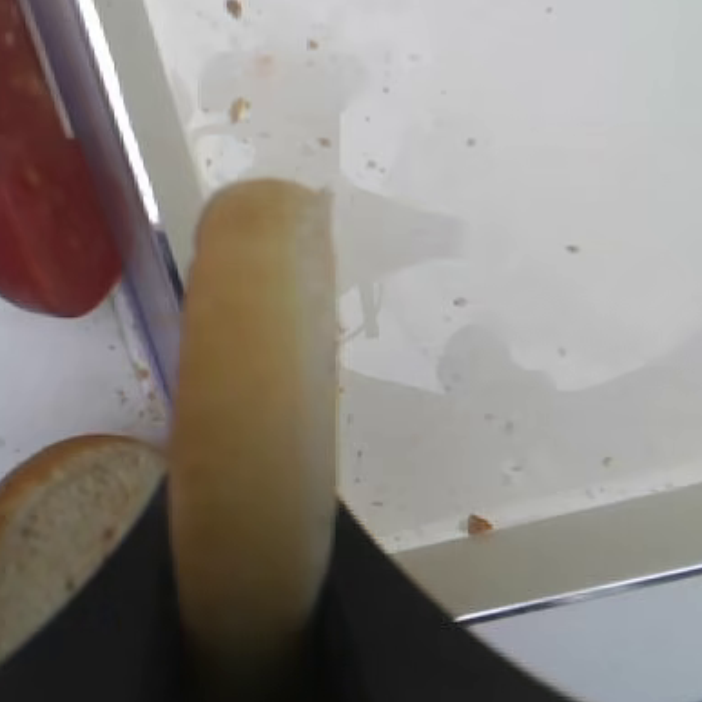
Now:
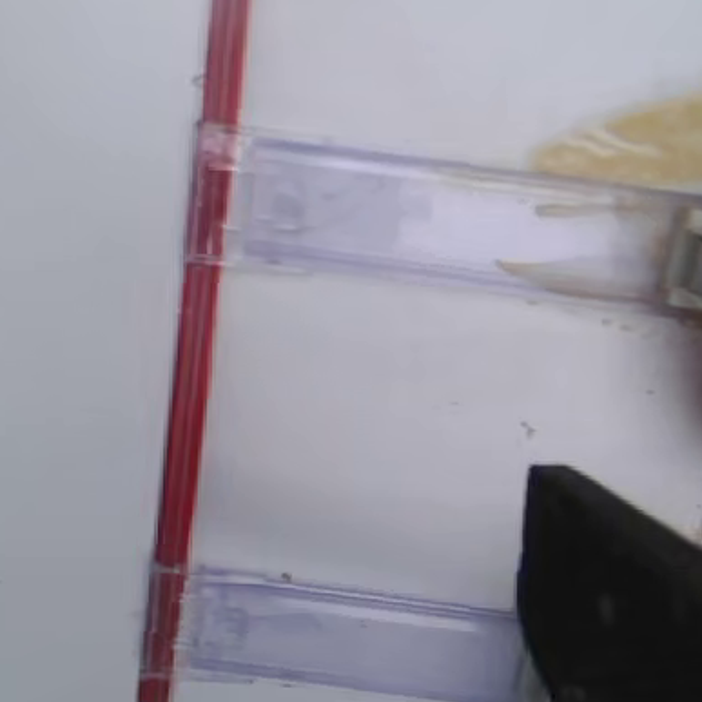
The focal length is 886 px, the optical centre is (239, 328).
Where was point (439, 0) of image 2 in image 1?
out of view
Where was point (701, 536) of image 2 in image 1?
[136, 377]
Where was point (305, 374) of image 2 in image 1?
out of view
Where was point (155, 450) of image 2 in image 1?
out of view
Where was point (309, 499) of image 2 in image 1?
out of view
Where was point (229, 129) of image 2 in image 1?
out of view
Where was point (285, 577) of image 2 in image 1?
out of view
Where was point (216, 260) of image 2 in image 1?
out of view
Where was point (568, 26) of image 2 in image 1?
out of view
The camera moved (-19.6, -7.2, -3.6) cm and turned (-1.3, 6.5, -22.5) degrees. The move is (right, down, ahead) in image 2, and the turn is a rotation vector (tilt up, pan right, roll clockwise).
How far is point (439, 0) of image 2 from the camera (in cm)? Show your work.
Same point in image 1: out of view, so can't triangulate
Depth by eye ≈ 23.3 cm
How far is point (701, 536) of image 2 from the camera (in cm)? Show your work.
Same point in image 1: (136, 377)
Lens distortion: small
Corrected for the turn = (136, 377) rotated by (1.3, -6.5, 22.5) degrees = (28, 294)
Shift in x = 28 - 701 = -673 px
Pixels from centre = 28 - 239 = -211 px
Depth = (focal length * move right - pixels from centre * move ahead) / shift = (886 * (-19.6) - (-211) * (-3.6)) / (-673) = (-17365.6 - 759.6) / (-673) = -18125.2 / (-673) = 26.9 cm
